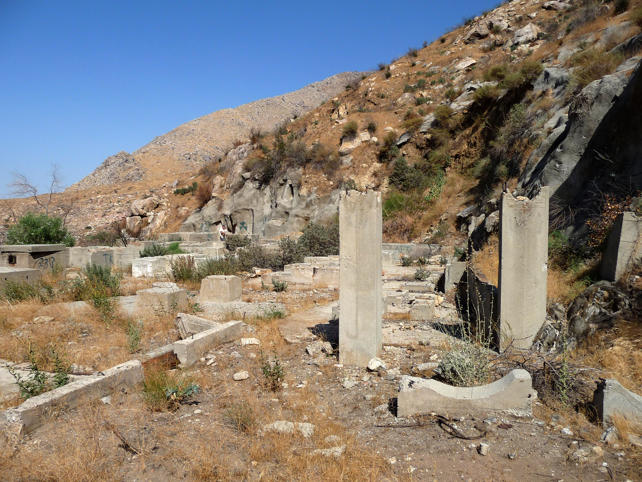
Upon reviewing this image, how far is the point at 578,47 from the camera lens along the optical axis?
17609 millimetres

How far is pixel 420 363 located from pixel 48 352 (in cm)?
545

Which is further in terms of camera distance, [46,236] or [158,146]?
[158,146]

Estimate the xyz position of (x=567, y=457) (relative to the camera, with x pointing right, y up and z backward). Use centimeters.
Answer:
(199, -175, -315)

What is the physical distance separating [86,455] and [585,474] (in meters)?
3.97

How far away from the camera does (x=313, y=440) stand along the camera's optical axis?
3.65 m

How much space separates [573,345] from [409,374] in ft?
7.38

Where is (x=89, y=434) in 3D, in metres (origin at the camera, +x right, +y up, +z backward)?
(-2.18, -1.82, -3.67)

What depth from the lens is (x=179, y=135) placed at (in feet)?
208

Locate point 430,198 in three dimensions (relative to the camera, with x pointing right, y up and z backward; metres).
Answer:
(6.10, 2.39, -21.73)

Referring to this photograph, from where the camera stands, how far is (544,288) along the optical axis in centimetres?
556

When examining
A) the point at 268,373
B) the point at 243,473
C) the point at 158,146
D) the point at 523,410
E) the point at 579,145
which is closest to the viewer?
the point at 243,473

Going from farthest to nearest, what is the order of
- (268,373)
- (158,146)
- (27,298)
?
(158,146) → (27,298) → (268,373)

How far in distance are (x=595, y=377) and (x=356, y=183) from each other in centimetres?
2112

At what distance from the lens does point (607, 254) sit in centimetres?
704

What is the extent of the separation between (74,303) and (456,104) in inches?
910

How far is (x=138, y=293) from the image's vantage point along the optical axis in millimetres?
8539

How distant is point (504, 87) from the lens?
2005 centimetres

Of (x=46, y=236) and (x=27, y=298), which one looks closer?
(x=27, y=298)

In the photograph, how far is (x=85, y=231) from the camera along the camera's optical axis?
3438 cm

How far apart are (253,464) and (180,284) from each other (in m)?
9.81

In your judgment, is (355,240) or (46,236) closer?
(355,240)

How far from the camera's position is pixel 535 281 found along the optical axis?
17.8ft
